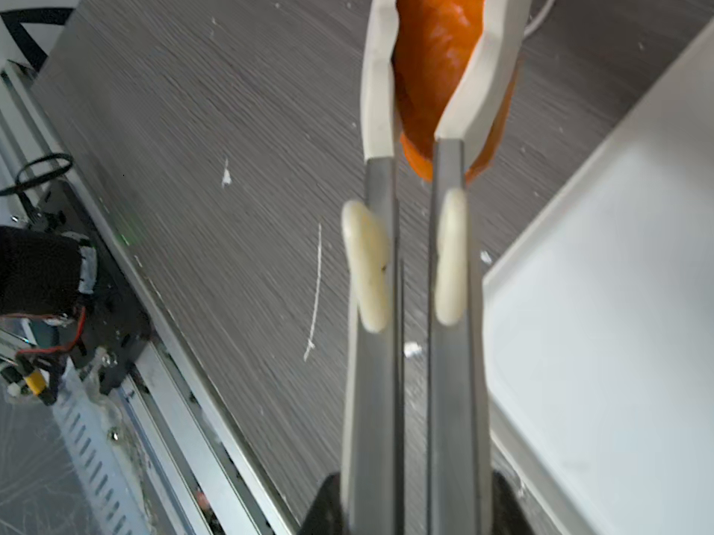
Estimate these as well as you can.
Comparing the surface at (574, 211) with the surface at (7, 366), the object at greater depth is the surface at (7, 366).
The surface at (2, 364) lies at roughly 479 mm from the camera.
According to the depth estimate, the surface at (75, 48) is 529 mm from the camera.
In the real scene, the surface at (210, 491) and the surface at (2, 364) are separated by 253 mm, point to point.
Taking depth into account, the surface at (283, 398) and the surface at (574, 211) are 201 mm apart.
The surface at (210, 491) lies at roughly 346 mm from the camera.
